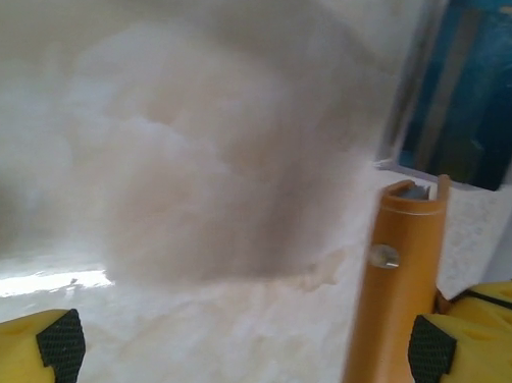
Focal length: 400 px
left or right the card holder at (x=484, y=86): Right.
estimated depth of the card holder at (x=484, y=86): 200 millimetres.
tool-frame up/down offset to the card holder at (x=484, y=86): 29 millimetres up.
